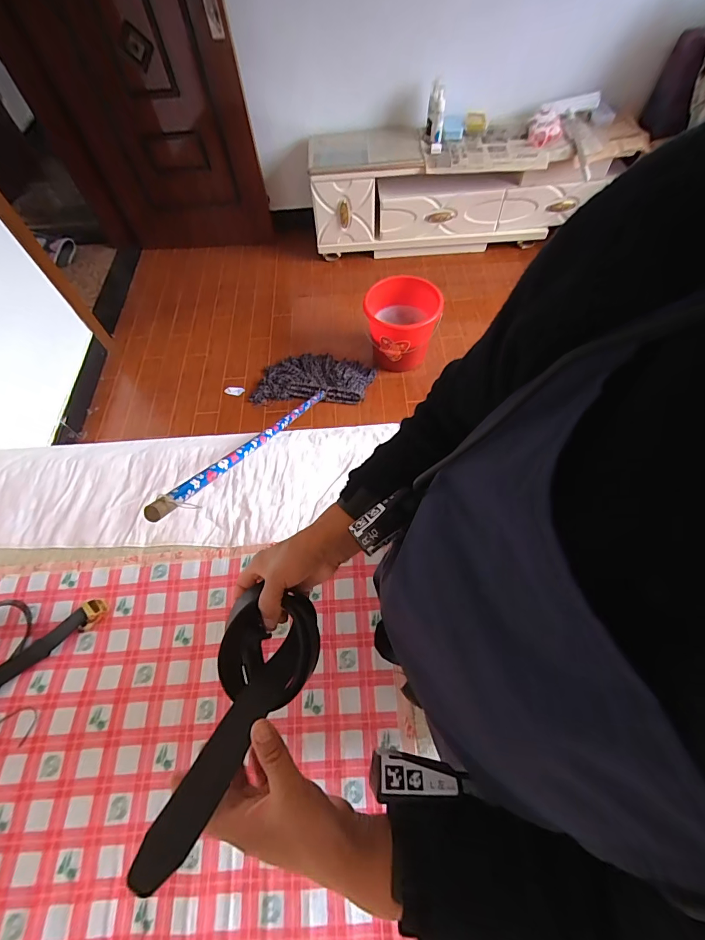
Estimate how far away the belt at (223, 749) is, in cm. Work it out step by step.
Edges: (262, 585), (138, 897)
Actual span: about 28.9 cm
Apparent span = sqrt((262 - 138)^2 + (897 - 585)^2) = 336 px
Focal length: about 390 px
Depth = focal length * actual span / apparent span = 390 * 28.9 / 336 = 33.5 cm
